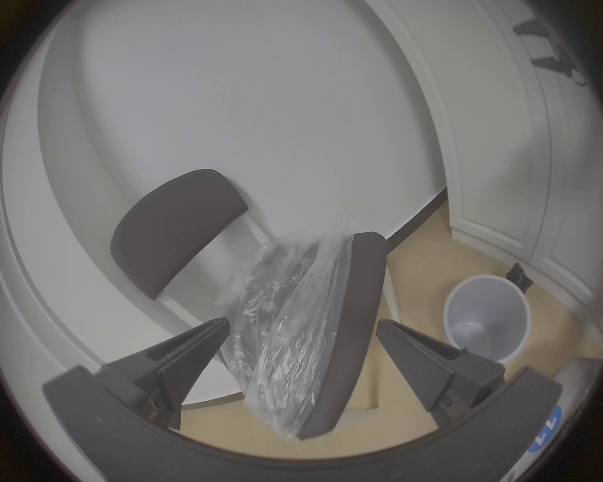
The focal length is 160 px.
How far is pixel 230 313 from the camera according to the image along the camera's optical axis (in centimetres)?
27.1

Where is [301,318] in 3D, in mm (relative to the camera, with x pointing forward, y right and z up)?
(213, 0, -108)

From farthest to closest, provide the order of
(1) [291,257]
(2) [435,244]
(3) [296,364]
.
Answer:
(2) [435,244] > (1) [291,257] > (3) [296,364]

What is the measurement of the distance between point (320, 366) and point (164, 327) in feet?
1.408

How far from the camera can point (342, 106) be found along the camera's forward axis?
0.494 metres

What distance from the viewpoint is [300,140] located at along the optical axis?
0.509m

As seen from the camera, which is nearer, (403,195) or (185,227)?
(185,227)

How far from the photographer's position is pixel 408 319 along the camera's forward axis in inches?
20.32

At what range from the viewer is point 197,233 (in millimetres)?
375

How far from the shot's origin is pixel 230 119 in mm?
423

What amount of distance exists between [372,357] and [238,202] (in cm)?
71.1

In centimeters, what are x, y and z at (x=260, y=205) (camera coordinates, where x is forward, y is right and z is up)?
(55.9, -14.4, 12.7)

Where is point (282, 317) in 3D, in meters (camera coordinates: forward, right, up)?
(0.224, -0.027, -0.111)

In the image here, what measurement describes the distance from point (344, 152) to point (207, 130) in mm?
491

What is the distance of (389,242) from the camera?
79.6 cm

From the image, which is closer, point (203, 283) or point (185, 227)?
point (185, 227)

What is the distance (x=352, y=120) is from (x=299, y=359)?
73.9 centimetres

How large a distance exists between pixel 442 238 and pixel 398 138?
54.7 centimetres

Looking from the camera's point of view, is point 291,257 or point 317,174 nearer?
point 291,257

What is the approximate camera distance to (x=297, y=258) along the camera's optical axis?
33.9cm

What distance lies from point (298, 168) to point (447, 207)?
0.969m

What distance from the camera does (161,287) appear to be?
0.301 metres

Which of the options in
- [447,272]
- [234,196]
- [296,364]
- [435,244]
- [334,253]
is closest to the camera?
[296,364]
